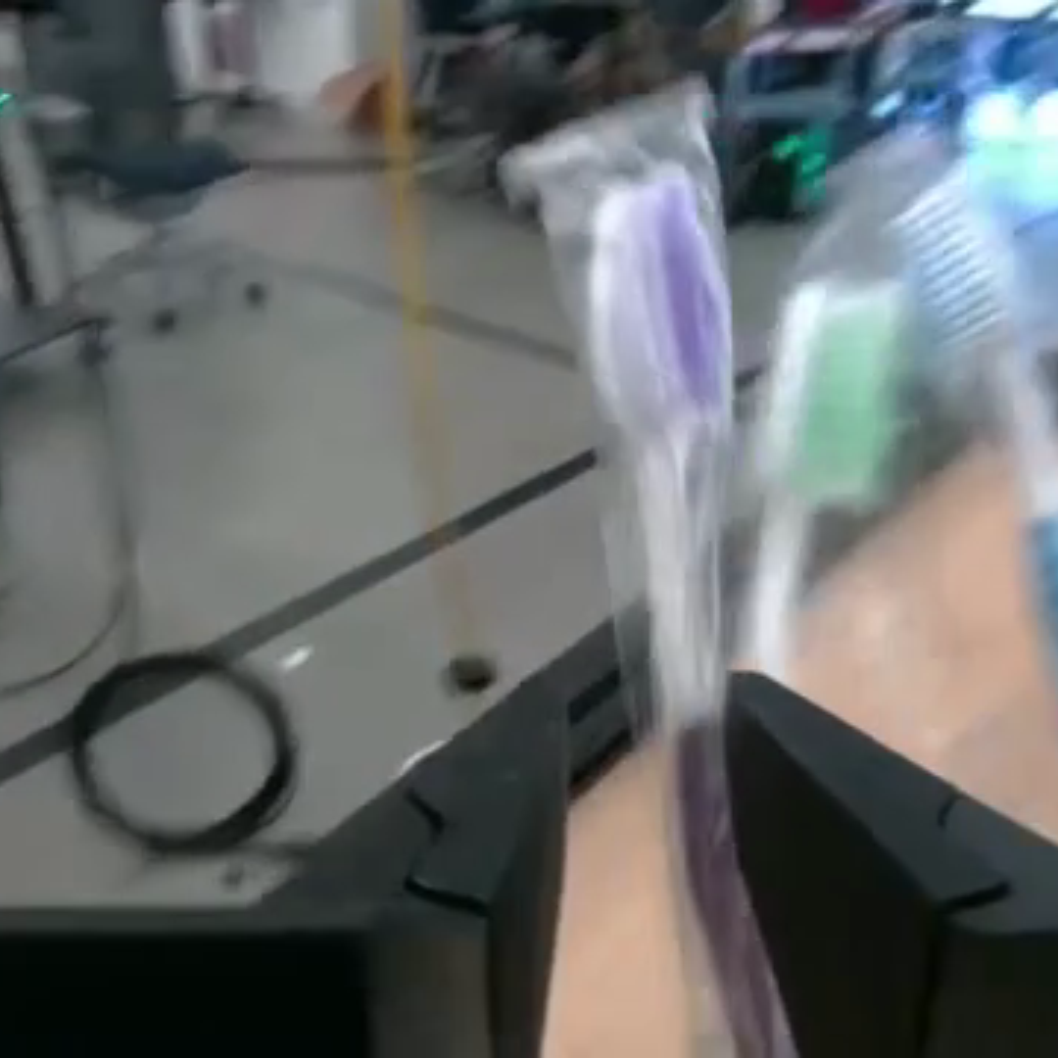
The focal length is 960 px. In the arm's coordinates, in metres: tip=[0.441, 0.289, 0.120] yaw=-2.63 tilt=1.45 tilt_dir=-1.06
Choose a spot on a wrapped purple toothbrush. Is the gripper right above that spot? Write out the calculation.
Wrapped purple toothbrush: at (668, 324)
Spot straight below the gripper: (639, 704)
Error right in the image: about 0.003 m
Error up in the image: about 0.019 m
Image right, in the arm's axes = (cos(yaw), sin(yaw)) = (cos(-2.63), sin(-2.63)) = (-0.872, -0.490)
Image up, in the arm's axes = (-sin(yaw), cos(yaw)) = (0.490, -0.872)
Move = error right * image right + error up * image up = 0.003 * (-0.872, -0.490) + 0.019 * (0.490, -0.872) = (0.007, -0.018) m
New position = tip + move = (0.441, 0.289) + (0.007, -0.018) = (0.448, 0.271) m
Distance to move = sqrt(0.007^2 + (-0.018)^2) = 0.019 m
Lined up (within 0.02 m)? 0.019 < 0.02, so yes
